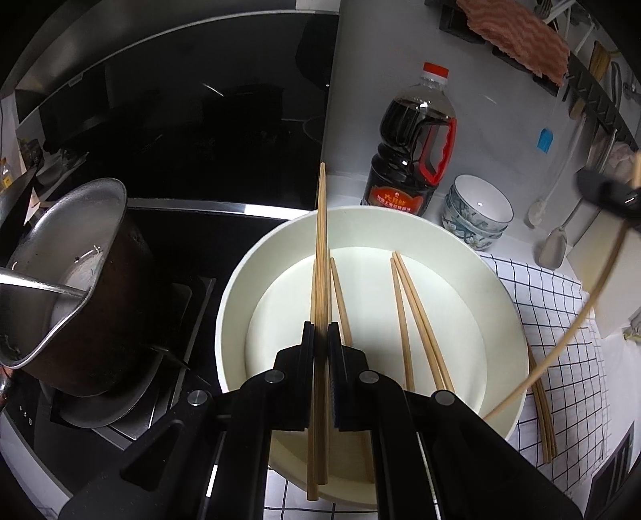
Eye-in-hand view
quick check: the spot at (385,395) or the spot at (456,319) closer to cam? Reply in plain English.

The spot at (385,395), I think.

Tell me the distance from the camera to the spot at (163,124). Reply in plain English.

10.1 inches from the camera.

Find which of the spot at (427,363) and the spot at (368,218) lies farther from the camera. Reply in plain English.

Looks like the spot at (368,218).

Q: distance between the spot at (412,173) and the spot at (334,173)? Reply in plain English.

approx 6.2 inches

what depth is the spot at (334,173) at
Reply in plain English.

About 15.9 inches.

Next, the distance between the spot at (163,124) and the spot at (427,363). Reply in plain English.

Roughly 17.9 inches in a straight line.

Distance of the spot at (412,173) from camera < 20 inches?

Yes

